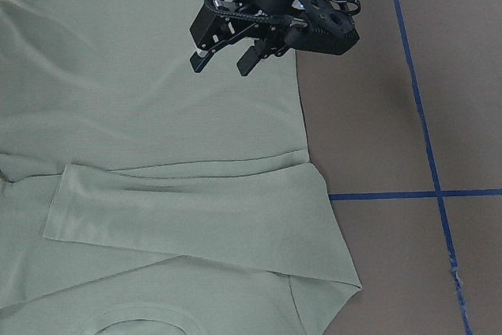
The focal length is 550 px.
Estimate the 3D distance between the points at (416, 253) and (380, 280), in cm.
7.0
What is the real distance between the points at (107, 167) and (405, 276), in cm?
47.6
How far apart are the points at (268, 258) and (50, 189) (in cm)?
34.1
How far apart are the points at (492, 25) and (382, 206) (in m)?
0.43
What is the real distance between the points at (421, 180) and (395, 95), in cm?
15.3
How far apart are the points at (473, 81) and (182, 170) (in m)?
0.53
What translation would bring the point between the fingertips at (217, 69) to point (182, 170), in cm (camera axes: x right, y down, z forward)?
-5.6, 13.9, 15.5
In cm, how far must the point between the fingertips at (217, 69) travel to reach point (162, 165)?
22.5
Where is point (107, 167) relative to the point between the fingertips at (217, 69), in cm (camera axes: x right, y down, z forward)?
-17.2, 13.5, 16.1
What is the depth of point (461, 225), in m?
0.84
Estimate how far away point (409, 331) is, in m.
0.77
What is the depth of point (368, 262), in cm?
81.0
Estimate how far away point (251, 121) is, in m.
0.89
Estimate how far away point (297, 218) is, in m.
0.82
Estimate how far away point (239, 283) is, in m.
0.78
